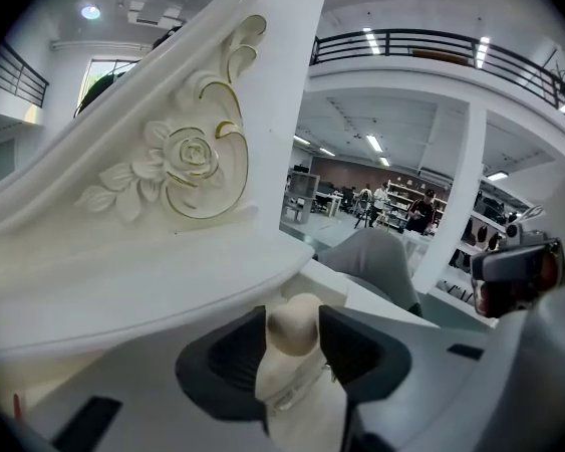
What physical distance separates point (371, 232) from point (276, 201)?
0.578 m

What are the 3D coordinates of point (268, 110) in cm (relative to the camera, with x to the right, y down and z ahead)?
(-3.0, -22.1, 25.2)

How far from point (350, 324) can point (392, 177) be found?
507.4 cm

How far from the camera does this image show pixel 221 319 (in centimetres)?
11.9

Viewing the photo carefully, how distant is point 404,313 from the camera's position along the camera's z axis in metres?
0.211

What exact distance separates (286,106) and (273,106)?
0.130 feet

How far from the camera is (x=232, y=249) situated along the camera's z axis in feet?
0.594

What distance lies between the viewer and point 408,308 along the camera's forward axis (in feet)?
1.466

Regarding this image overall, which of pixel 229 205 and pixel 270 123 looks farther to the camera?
pixel 270 123

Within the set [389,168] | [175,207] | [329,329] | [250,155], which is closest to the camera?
[329,329]

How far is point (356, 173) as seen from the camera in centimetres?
408.6

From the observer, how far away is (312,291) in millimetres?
192

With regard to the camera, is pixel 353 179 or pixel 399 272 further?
pixel 353 179

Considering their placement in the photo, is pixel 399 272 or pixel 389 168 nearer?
pixel 399 272

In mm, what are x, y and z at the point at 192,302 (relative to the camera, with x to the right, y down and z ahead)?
(-68, 57, 97)

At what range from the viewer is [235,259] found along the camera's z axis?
16.2 centimetres

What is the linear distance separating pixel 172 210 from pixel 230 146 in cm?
11.3

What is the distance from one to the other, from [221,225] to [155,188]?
4.10 inches

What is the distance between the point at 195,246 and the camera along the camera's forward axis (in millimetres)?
174

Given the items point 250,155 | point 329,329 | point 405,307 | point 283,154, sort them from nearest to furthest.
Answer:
point 329,329
point 250,155
point 283,154
point 405,307

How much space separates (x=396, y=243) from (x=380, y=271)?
157mm

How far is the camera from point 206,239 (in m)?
0.195

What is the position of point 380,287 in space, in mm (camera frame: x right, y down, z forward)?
(480, 303, 620)
